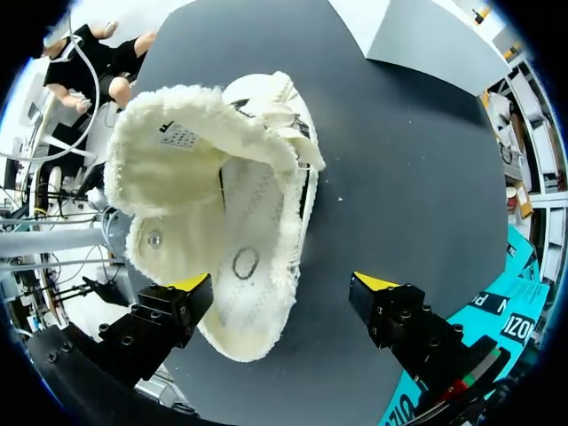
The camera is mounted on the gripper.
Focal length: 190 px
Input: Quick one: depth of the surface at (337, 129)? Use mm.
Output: 178 millimetres
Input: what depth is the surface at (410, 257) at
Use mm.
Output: 169 millimetres
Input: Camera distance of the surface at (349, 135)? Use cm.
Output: 17.7 centimetres
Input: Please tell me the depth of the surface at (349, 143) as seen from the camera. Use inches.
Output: 7.0 inches
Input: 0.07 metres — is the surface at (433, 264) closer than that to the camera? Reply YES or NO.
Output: NO
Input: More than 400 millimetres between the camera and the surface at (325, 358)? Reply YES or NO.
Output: NO
